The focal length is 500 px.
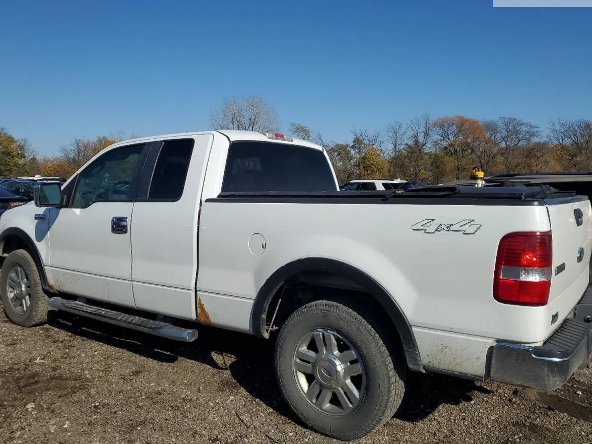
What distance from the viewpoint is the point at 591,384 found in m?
4.09

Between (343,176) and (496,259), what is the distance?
85.6 ft

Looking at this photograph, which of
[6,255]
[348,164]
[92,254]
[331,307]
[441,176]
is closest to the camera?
[331,307]

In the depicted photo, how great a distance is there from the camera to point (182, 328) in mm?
3870

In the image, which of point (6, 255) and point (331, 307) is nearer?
point (331, 307)

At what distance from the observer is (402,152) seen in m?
33.7

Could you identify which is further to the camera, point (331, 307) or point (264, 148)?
point (264, 148)

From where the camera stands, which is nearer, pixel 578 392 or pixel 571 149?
pixel 578 392

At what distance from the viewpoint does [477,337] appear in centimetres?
265

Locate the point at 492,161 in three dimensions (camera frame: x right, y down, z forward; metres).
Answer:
(18.98, -5.84, 48.61)

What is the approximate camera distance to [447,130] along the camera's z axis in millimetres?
58072

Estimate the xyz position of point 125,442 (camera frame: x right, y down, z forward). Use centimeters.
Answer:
(-109, 140, 316)

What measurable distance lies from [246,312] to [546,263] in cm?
194

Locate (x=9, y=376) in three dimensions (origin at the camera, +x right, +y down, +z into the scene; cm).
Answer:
(-241, 130, 416)

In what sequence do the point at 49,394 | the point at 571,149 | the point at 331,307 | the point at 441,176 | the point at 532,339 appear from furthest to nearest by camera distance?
the point at 571,149 > the point at 441,176 > the point at 49,394 > the point at 331,307 > the point at 532,339

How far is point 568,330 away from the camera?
9.64 feet

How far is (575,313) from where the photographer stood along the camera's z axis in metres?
3.32

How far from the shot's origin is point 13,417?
3.47 metres

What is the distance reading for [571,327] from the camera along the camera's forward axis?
3000mm

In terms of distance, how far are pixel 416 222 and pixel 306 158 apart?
228cm

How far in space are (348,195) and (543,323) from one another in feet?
4.23

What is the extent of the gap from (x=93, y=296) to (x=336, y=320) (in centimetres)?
261

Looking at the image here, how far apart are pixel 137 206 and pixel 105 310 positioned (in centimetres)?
108
